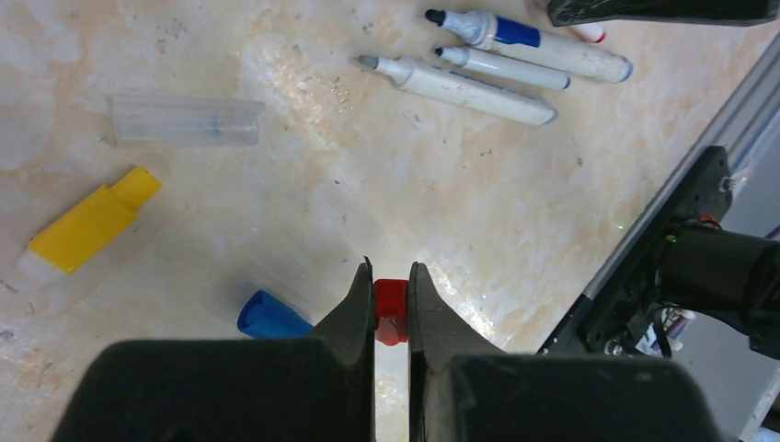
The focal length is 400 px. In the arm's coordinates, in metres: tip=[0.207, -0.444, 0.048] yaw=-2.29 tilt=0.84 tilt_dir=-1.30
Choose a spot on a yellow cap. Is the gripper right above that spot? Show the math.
Yellow cap: pixel (85, 229)
Spot straight below the gripper: (360, 254)
Error right in the image ~ -0.093 m
Error up in the image ~ 0.023 m
Image right, in the arm's axes = (cos(yaw), sin(yaw)) = (cos(-2.29), sin(-2.29)) = (-0.659, -0.752)
Image up, in the arm's axes = (-sin(yaw), cos(yaw)) = (0.752, -0.659)
Move = error right * image right + error up * image up = -0.093 * (-0.659, -0.752) + 0.023 * (0.752, -0.659) = (0.079, 0.055) m
New position = tip + move = (0.207, -0.444) + (0.079, 0.055) = (0.286, -0.389) m
Length of the move = sqrt(0.079**2 + 0.055**2) = 0.096 m
Lined up (within 0.02 m)? 0.096 >= 0.02, so no
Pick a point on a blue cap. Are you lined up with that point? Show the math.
Blue cap: pixel (269, 321)
Spot straight below the gripper: (360, 254)
Error right in the image ~ -0.044 m
Error up in the image ~ -0.017 m
Image right, in the arm's axes = (cos(yaw), sin(yaw)) = (cos(-2.29), sin(-2.29)) = (-0.659, -0.752)
Image up, in the arm's axes = (-sin(yaw), cos(yaw)) = (0.752, -0.659)
Move = error right * image right + error up * image up = -0.044 * (-0.659, -0.752) + (-0.017) * (0.752, -0.659) = (0.016, 0.044) m
New position = tip + move = (0.207, -0.444) + (0.016, 0.044) = (0.223, -0.400) m
Length of the move = sqrt(0.016**2 + 0.044**2) = 0.047 m
Lined up (within 0.02 m)? 0.047 >= 0.02, so no
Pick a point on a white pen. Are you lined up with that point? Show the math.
White pen: pixel (472, 59)
Spot straight below the gripper: (360, 254)
Error right in the image ~ 0.047 m
Error up in the image ~ 0.084 m
Image right, in the arm's axes = (cos(yaw), sin(yaw)) = (cos(-2.29), sin(-2.29)) = (-0.659, -0.752)
Image up, in the arm's axes = (-sin(yaw), cos(yaw)) = (0.752, -0.659)
Move = error right * image right + error up * image up = 0.047 * (-0.659, -0.752) + 0.084 * (0.752, -0.659) = (0.032, -0.091) m
New position = tip + move = (0.207, -0.444) + (0.032, -0.091) = (0.239, -0.535) m
Length of the move = sqrt(0.032**2 + (-0.091)**2) = 0.096 m
Lined up (within 0.02 m)? 0.096 >= 0.02, so no
